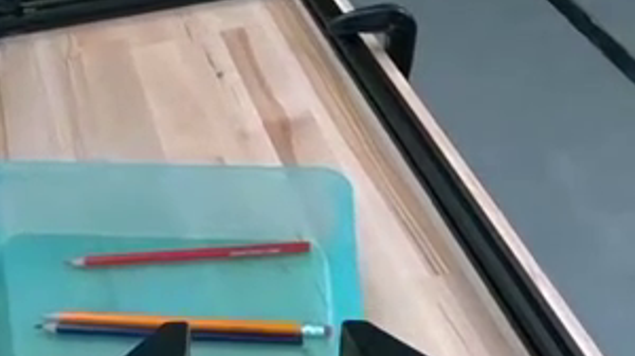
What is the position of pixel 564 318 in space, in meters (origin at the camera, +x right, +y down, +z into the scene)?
(0.156, 0.091, 0.465)

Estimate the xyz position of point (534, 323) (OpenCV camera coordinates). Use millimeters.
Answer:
(137, 94, 462)

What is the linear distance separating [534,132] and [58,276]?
1677 mm

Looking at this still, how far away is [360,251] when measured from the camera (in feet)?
1.660

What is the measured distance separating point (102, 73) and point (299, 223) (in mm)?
258

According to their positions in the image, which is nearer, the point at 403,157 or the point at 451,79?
the point at 403,157

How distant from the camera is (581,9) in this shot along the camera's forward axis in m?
2.377

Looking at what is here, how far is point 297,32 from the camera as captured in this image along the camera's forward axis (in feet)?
2.246

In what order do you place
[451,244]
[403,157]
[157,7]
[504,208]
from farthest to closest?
[504,208], [157,7], [403,157], [451,244]

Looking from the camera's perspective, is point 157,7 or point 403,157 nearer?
point 403,157

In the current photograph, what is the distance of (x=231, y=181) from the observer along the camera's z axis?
47.2 cm

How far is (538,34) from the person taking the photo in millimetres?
2268

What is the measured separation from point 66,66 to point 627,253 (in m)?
1.444

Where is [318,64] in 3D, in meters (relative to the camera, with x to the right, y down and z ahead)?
(-0.002, -0.103, 0.652)

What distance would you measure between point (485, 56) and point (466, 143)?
40.1 centimetres

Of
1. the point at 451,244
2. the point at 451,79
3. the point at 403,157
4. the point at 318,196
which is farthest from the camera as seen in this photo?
the point at 451,79

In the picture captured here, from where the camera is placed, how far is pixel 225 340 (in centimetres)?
44.0

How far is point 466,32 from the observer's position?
7.341 ft

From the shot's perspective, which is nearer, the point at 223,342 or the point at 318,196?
the point at 223,342

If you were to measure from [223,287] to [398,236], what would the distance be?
0.136 meters

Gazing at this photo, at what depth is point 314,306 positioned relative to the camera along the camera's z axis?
0.469m

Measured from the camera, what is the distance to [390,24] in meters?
0.663

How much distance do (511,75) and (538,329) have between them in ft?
5.724
